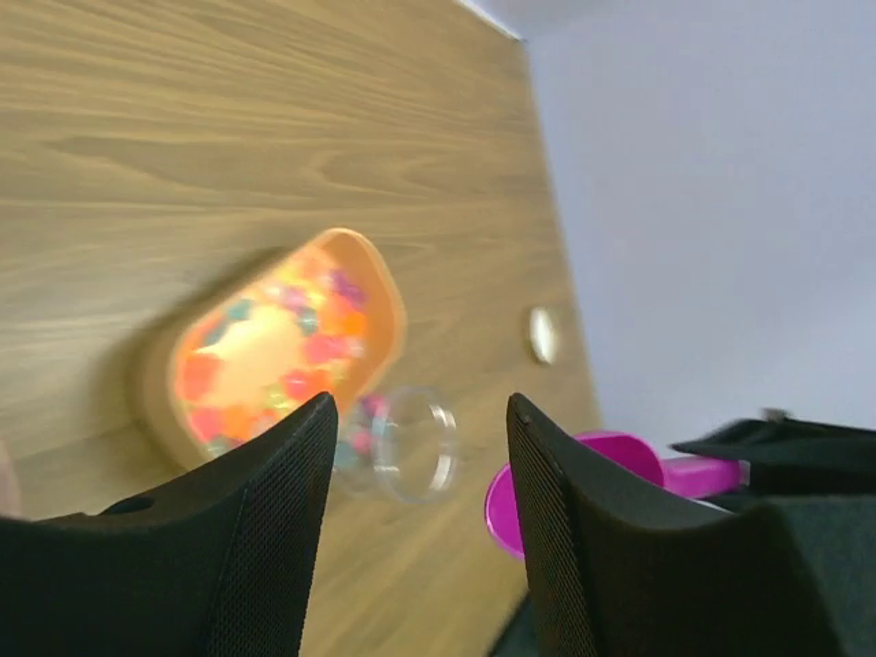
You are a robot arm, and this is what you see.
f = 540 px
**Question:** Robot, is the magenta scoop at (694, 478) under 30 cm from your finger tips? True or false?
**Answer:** True

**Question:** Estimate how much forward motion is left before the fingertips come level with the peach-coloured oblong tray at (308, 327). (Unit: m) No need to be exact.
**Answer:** Approximately 0.16 m

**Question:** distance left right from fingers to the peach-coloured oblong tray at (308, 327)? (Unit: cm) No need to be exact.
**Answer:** Left 9 cm

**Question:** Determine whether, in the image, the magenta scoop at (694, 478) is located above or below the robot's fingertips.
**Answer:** Below

